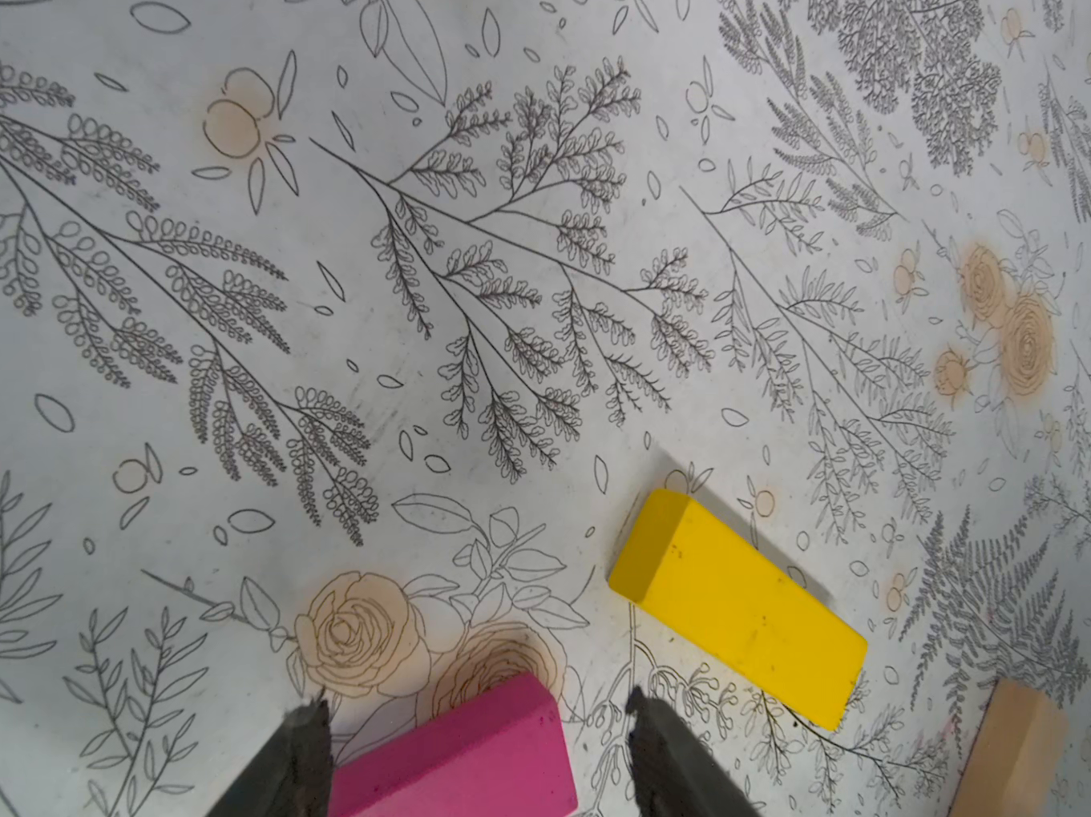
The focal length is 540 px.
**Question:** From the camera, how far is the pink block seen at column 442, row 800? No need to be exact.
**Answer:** 5 inches

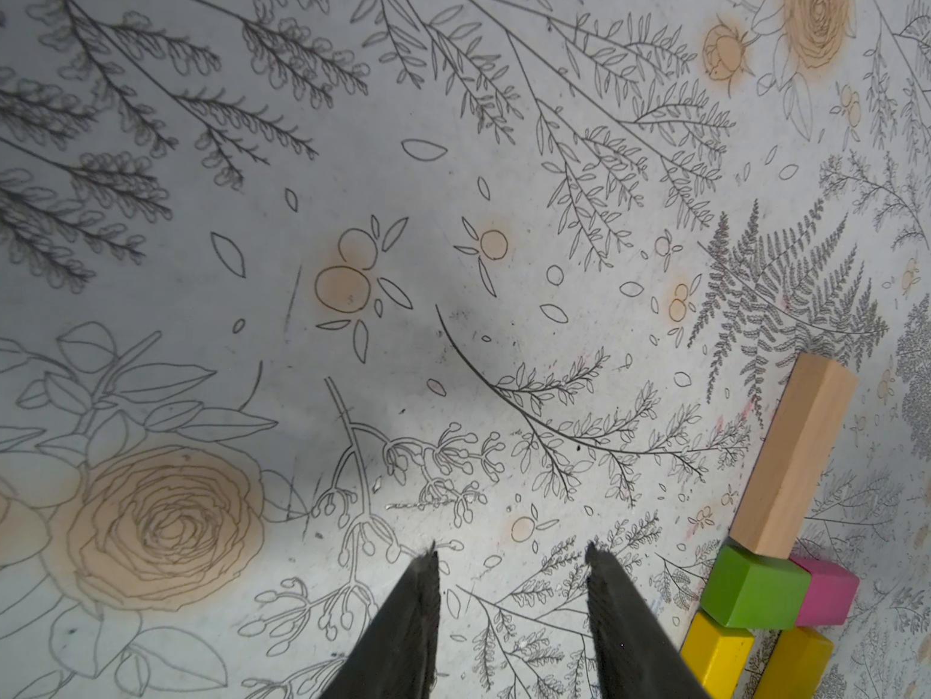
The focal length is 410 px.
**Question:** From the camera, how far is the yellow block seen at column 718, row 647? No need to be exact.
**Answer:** 7 inches

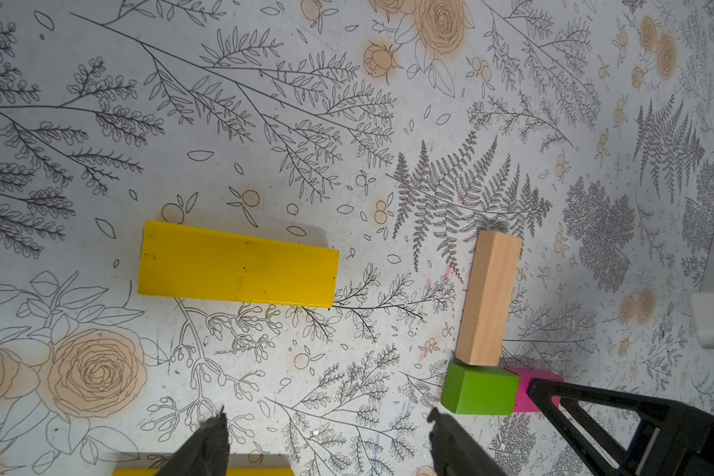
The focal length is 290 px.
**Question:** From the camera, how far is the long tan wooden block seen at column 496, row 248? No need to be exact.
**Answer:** 8 inches

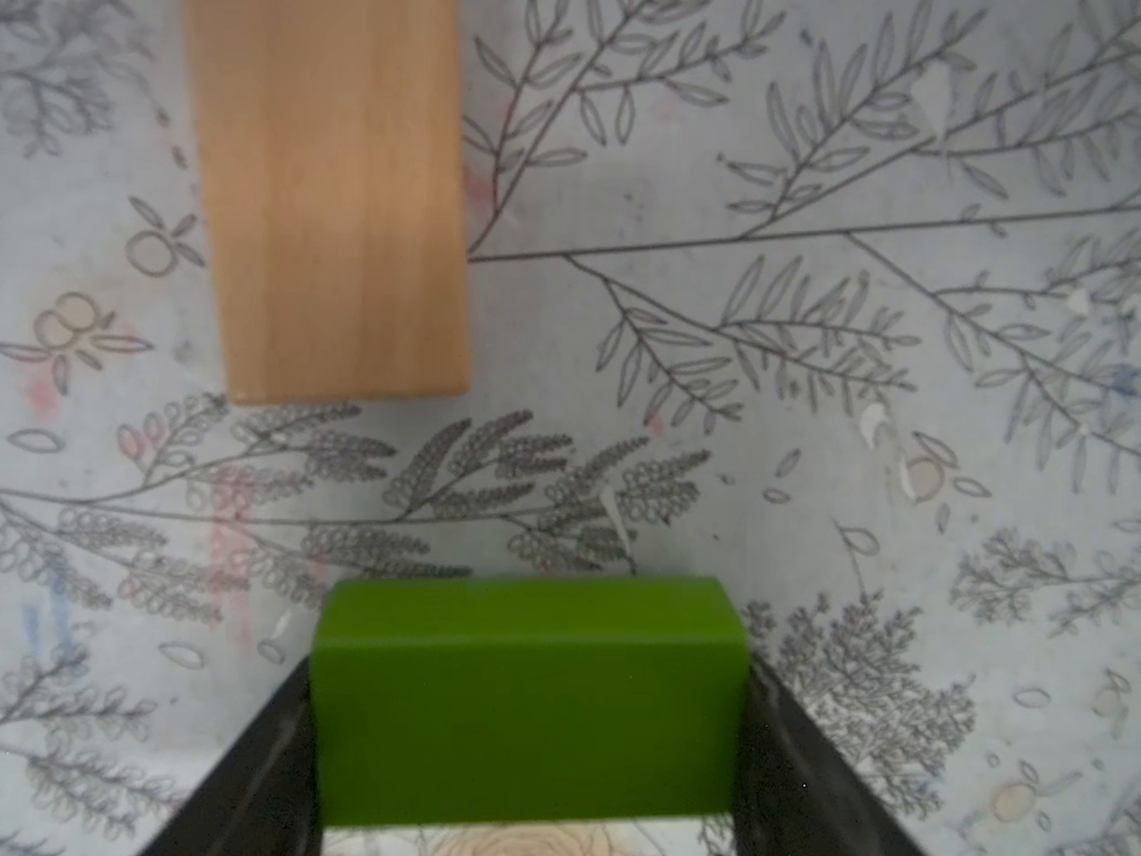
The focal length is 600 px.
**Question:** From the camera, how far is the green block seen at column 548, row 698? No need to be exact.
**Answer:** 3 inches

